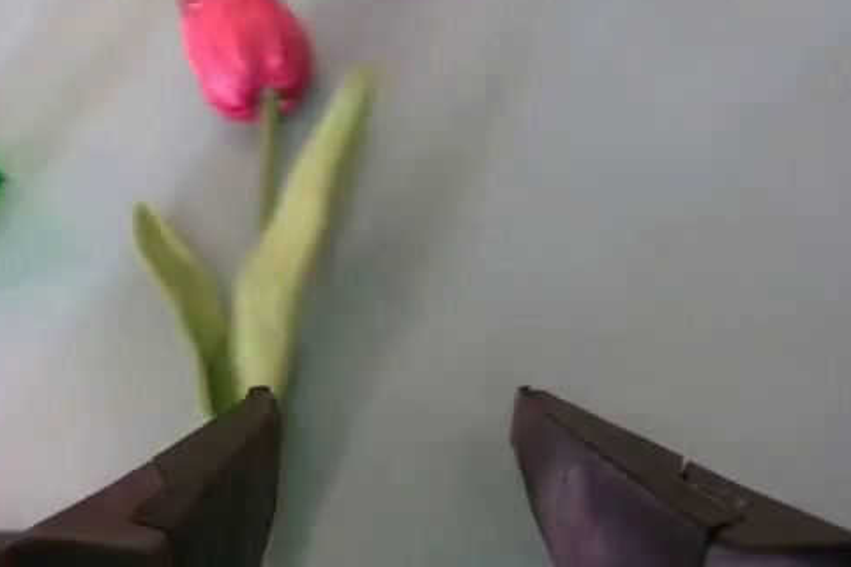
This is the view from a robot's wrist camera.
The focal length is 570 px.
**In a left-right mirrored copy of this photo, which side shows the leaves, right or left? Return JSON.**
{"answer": "right"}

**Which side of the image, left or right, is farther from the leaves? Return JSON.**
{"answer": "right"}

